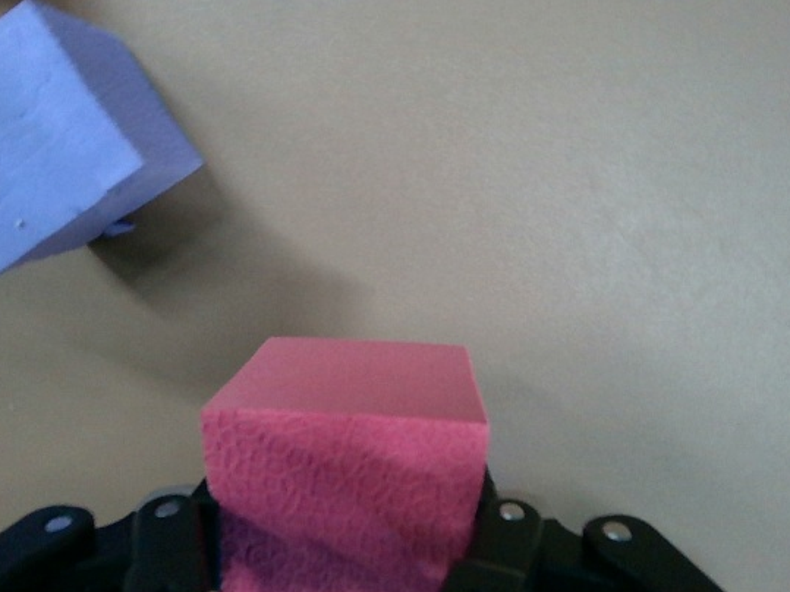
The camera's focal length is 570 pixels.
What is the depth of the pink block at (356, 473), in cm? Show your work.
Physical span ≈ 5.7 cm
Edge pixels: (207, 473), (482, 473)
Span in the image = 482 - 207 = 275 px
Distance from the camera = focal length × physical span / span in the image = 570 × 5.7 / 275 = 11.8 cm
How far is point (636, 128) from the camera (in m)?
0.236
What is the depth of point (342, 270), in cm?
24.2
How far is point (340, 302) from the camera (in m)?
0.245
